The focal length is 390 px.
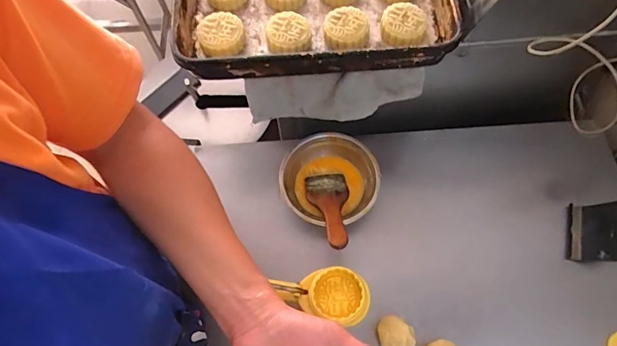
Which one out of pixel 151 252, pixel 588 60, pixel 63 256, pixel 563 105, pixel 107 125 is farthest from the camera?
pixel 563 105

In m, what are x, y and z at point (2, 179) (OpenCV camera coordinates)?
(-0.178, 0.004, 0.240)

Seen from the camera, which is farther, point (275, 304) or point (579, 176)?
point (579, 176)

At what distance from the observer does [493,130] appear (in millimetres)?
806

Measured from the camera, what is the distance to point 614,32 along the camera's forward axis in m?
0.601

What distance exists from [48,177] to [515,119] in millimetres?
717

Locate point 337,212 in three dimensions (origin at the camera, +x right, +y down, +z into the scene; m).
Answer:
(0.048, 0.065, 0.636)

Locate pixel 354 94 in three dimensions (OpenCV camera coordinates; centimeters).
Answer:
(7.7, -12.9, 65.1)

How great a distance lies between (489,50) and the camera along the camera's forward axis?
613 mm

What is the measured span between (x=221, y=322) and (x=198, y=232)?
9.1 centimetres

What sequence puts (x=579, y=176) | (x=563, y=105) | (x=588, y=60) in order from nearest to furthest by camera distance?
1. (x=588, y=60)
2. (x=563, y=105)
3. (x=579, y=176)

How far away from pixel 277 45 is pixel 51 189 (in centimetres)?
36.6

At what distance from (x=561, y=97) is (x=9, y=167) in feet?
2.332

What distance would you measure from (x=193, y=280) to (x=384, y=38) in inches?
16.45

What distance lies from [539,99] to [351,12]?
345 millimetres

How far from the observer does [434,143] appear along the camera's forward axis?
2.956ft

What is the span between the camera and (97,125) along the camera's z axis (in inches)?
14.60

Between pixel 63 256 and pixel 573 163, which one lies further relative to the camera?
pixel 573 163

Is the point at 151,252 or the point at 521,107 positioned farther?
the point at 521,107

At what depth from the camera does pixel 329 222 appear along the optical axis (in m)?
0.619

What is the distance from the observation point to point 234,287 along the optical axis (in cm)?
39.0

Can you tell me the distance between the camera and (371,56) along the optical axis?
1.793 feet

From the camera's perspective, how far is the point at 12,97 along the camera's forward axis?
257mm
